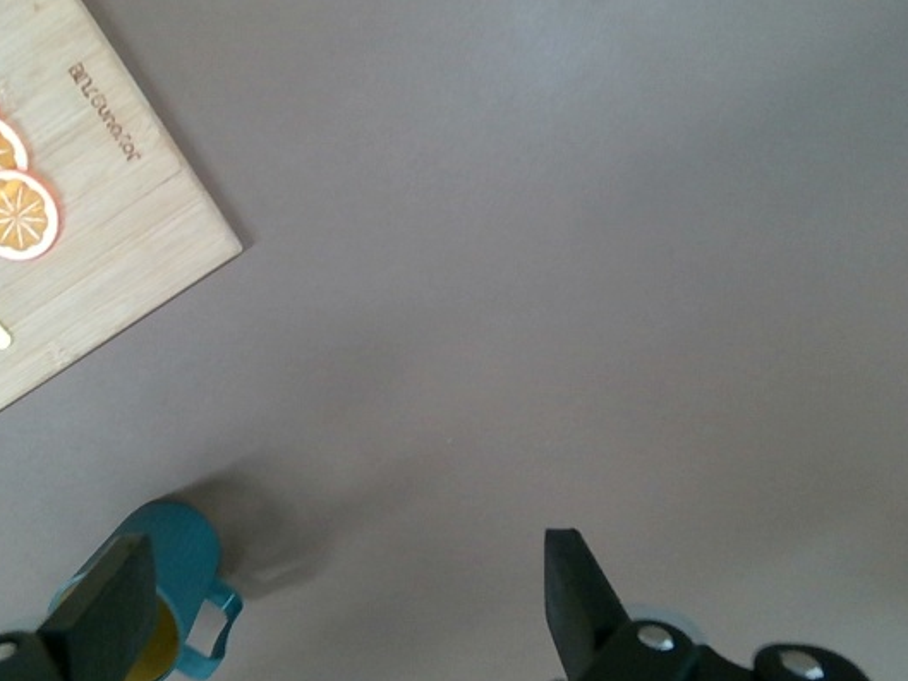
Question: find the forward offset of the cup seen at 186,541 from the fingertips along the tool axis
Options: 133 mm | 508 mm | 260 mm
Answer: 260 mm

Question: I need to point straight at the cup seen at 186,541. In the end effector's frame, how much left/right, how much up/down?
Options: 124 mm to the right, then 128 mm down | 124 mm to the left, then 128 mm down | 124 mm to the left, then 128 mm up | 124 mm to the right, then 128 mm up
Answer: 124 mm to the left, then 128 mm down

